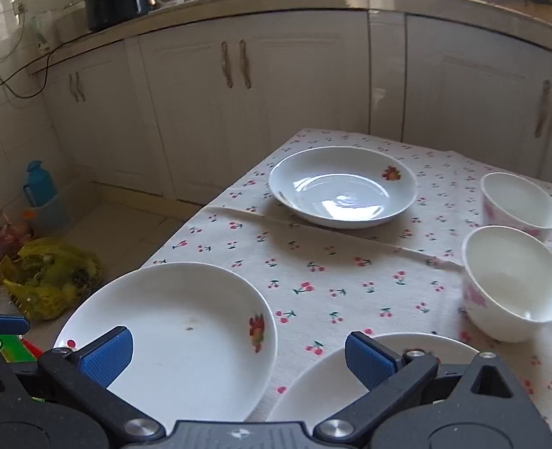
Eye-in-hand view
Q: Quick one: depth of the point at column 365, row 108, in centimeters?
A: 78.0 centimeters
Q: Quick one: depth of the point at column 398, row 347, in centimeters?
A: 20.9 centimeters
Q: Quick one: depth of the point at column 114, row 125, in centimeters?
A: 123.8 centimeters
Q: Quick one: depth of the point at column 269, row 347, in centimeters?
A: 21.5 centimeters
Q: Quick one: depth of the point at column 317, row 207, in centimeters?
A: 39.6 centimeters
